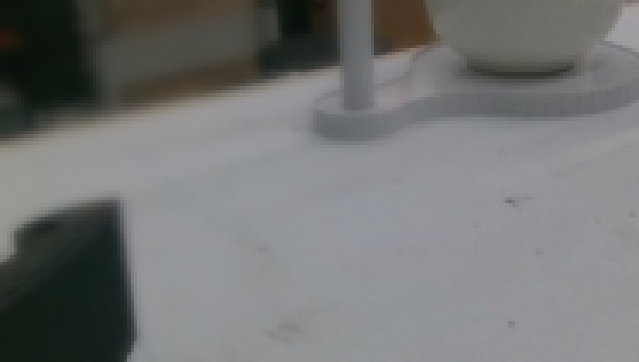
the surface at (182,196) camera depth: 318 millimeters
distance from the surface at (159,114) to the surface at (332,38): 1084 millimeters
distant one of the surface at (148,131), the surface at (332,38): The surface at (332,38)
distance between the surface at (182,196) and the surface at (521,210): 168 millimeters
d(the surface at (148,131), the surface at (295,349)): 245 millimeters
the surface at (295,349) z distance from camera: 205 millimeters
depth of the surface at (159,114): 440 millimeters
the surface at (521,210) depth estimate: 274 millimeters
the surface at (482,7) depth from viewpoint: 381 millimeters
